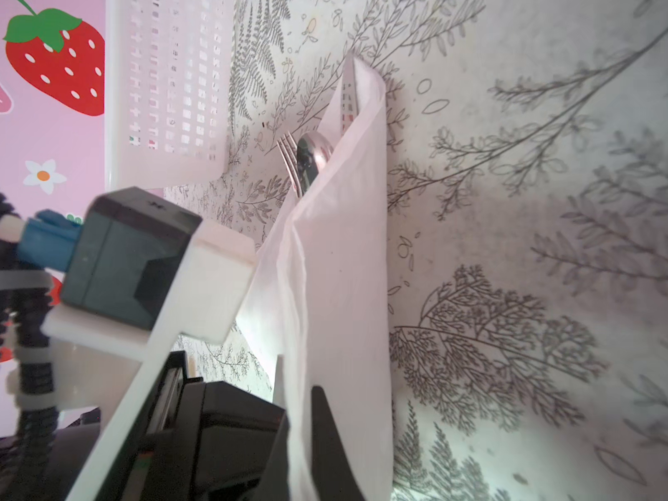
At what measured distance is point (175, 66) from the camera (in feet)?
0.741

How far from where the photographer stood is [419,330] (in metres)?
0.126

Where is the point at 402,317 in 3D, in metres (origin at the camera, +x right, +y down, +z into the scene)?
(0.031, 0.029, 0.132)

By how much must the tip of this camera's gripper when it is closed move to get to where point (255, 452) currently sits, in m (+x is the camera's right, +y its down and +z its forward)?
(-0.020, 0.022, 0.009)

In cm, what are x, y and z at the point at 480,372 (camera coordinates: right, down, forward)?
(5.3, 4.1, 10.8)

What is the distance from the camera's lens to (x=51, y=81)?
0.493 metres

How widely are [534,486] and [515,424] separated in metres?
0.016

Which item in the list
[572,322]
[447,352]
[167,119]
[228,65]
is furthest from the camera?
[228,65]

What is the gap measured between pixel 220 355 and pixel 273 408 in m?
0.219

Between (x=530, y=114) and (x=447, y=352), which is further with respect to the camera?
(x=447, y=352)

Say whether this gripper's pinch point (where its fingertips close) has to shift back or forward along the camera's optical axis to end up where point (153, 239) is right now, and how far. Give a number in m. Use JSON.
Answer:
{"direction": "back", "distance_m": 0.025}

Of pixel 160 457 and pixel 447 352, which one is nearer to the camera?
pixel 160 457

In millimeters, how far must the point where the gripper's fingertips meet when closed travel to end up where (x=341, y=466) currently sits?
33

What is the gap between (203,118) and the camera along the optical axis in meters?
0.255

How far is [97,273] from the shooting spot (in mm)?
68

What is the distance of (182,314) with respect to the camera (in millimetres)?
76

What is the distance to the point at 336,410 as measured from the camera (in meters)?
0.115

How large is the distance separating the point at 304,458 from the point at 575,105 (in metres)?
0.116

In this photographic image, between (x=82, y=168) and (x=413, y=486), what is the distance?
2.399 ft

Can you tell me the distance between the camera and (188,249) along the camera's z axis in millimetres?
74

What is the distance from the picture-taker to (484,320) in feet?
0.351

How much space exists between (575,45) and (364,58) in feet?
0.295

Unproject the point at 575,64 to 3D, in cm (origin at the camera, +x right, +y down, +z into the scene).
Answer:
(7.0, -5.1, 8.8)

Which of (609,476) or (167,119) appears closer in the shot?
(609,476)

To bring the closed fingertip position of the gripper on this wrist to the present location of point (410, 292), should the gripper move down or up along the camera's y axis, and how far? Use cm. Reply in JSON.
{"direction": "up", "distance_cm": 3.1}

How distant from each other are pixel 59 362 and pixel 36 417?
0.018 m

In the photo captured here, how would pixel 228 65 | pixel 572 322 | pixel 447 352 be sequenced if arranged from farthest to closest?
pixel 228 65
pixel 447 352
pixel 572 322
